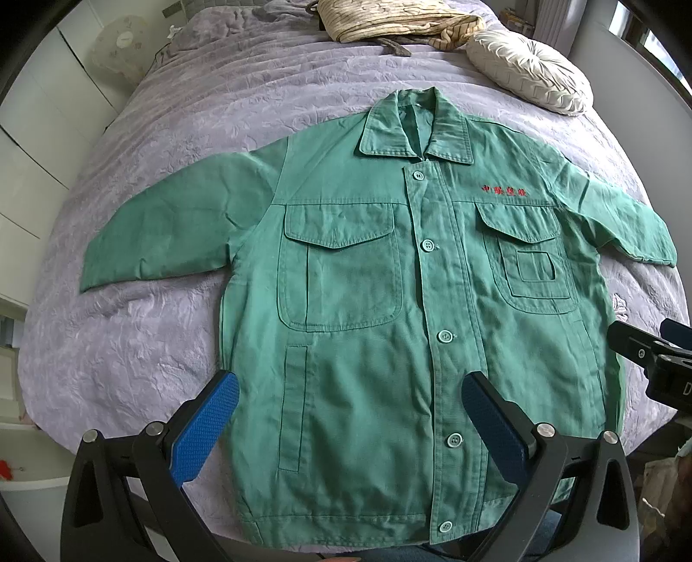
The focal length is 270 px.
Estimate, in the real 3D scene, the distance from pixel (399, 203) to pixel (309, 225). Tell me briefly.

Straight-line distance, pixel (399, 203) to pixel (309, 225): 4.5 inches.

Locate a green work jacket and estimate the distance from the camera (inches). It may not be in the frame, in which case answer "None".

(371, 328), 10.4 inches

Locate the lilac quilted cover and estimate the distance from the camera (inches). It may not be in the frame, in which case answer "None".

(151, 337), 10.7 inches

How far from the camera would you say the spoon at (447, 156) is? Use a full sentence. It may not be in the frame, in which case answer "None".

None

